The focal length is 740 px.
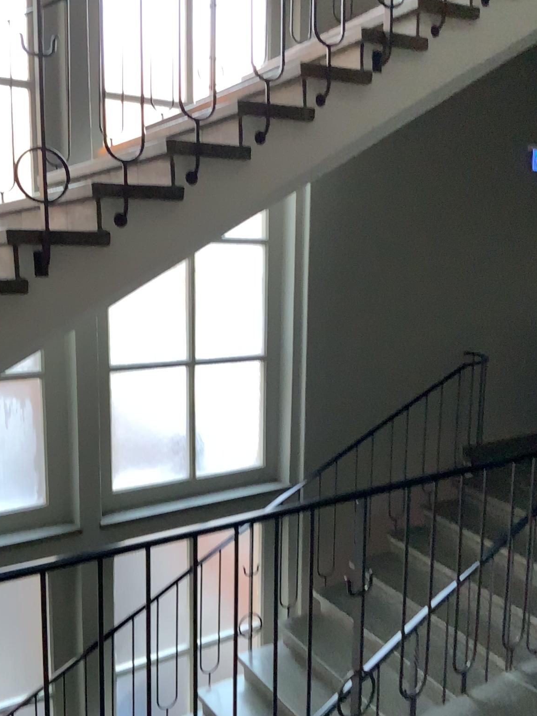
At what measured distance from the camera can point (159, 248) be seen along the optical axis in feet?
9.02

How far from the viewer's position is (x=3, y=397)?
4433mm

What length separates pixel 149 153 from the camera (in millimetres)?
2784

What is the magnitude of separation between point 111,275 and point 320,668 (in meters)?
3.19

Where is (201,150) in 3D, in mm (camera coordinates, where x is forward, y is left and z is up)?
(2819, 254, 787)

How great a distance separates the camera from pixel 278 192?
118 inches

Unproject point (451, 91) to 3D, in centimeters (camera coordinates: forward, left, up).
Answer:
(346, -85, 123)

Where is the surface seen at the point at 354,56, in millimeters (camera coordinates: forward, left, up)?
(3054, -351, 1231)

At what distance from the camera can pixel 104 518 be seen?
4821 millimetres

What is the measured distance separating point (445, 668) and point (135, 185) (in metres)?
3.00

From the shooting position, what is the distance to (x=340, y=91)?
3.11 meters

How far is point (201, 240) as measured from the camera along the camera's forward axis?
288 cm

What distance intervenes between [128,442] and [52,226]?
94.5 inches

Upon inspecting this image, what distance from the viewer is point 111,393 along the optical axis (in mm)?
4820

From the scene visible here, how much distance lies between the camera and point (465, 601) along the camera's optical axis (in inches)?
162

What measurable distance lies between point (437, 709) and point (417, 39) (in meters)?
2.75
